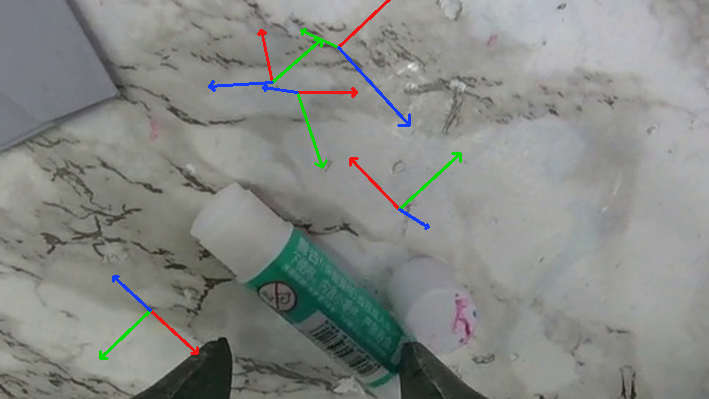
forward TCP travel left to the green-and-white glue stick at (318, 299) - 6 mm
